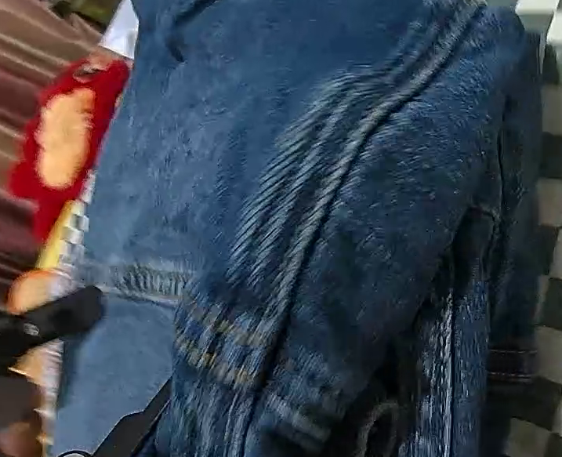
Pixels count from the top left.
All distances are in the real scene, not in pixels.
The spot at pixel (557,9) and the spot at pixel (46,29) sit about 76.9 inches from each other.
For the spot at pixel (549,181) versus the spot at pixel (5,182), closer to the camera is the spot at pixel (549,181).
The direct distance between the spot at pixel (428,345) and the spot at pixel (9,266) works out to 77.2 inches.
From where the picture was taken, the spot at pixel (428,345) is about 3.9 inches away.
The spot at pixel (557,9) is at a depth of 5.2 inches.
